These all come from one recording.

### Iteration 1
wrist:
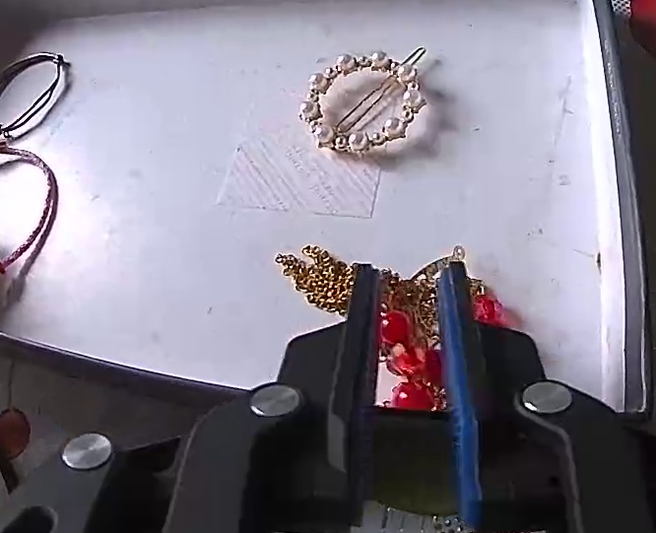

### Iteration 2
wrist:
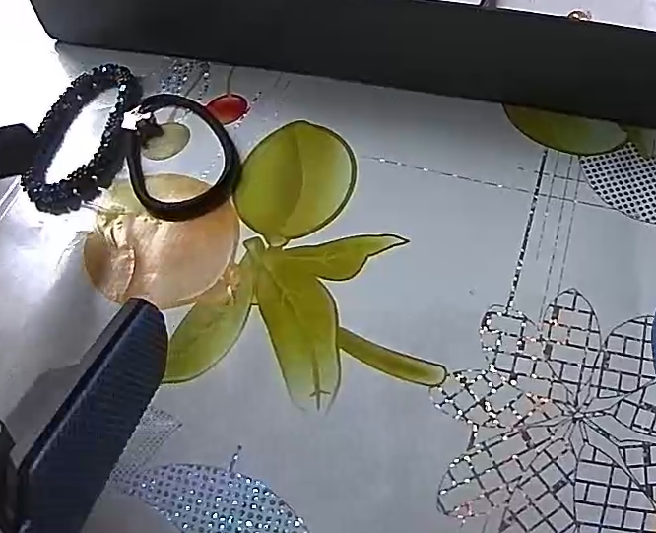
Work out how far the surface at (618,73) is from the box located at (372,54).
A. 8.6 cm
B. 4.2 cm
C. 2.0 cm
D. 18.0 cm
A.
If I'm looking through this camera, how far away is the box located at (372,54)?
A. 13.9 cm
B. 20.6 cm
B.
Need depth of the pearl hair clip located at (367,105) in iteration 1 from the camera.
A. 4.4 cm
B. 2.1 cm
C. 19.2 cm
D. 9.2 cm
C.
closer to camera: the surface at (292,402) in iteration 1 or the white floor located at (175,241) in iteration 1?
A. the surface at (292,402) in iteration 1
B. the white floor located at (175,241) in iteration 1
A.
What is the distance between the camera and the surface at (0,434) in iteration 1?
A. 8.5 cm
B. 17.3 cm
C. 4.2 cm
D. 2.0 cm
B.
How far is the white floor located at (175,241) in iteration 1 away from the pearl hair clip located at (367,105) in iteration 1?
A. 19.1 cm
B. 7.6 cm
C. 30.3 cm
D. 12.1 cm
B.
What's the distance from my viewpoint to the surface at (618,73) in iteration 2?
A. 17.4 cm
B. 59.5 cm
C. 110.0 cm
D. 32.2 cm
A.
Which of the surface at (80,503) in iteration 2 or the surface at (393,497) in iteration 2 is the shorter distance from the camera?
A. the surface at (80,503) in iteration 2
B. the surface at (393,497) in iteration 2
A.
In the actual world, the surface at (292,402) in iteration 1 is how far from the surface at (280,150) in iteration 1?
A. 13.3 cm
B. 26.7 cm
A.
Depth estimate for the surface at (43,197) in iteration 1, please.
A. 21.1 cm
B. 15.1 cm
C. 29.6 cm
A.
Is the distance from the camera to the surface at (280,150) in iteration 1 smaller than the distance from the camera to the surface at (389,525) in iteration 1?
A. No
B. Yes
A.
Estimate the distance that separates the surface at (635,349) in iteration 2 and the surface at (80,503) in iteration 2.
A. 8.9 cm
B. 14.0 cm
B.
